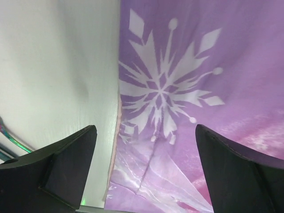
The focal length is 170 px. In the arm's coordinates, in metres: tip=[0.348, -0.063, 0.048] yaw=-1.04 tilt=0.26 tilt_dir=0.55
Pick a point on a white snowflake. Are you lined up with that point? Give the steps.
White snowflake: at (163, 88)
Where the gripper would land: (145, 111)
Error right in the image ≈ 0.017 m
Error up in the image ≈ 0.025 m
Image right, in the arm's axes = (cos(yaw), sin(yaw)) = (cos(-1.04), sin(-1.04)) = (0.506, -0.862)
Image up, in the arm's axes = (-sin(yaw), cos(yaw)) = (0.862, 0.506)
Move = error right · image right + error up · image up = 0.017 · (0.506, -0.862) + 0.025 · (0.862, 0.506) = (0.030, -0.002) m
New position = tip + move = (0.348, -0.063) + (0.030, -0.002) = (0.378, -0.065) m
Distance to move = √(0.030² + (-0.002)²) = 0.030 m
Lined up (within 0.02 m)? 0.030 ≥ 0.02, so no
